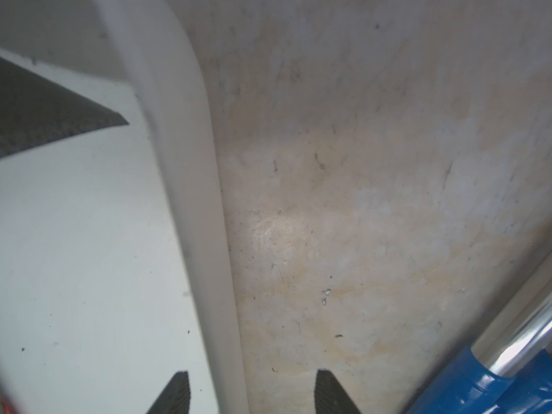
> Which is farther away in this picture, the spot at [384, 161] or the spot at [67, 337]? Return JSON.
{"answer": "spot at [67, 337]"}
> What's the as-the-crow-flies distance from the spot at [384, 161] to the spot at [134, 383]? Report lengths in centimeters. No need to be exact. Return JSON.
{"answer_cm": 21}
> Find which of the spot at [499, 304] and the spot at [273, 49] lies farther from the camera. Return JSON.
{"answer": "spot at [499, 304]"}
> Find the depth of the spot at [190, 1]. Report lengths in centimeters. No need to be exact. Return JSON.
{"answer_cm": 9}
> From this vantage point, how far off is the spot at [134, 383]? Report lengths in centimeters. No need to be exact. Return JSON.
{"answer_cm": 18}
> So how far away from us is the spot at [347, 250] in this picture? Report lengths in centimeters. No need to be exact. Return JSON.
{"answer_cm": 14}
